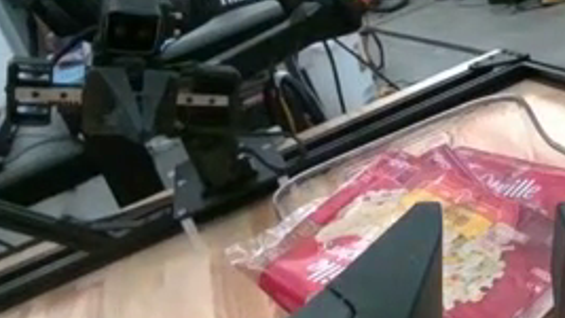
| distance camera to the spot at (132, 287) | 68.8 centimetres |
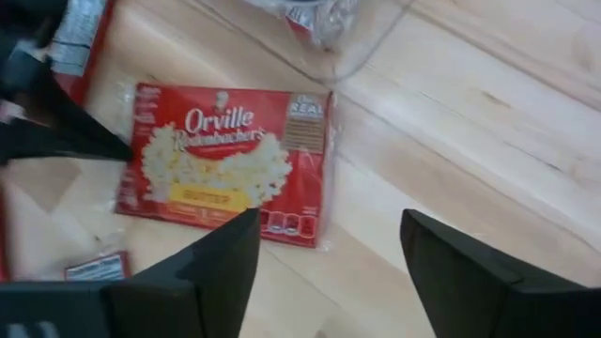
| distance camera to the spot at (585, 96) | 17.1 centimetres |
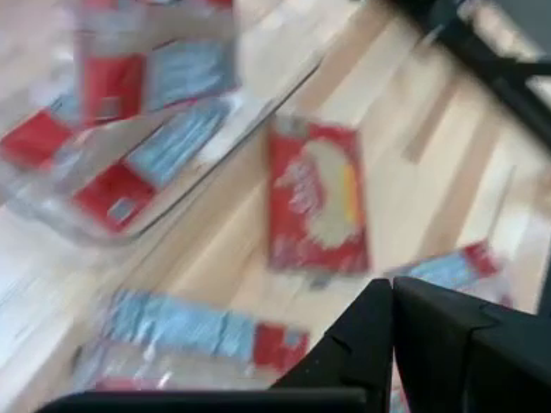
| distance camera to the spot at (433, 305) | 7.7 centimetres |
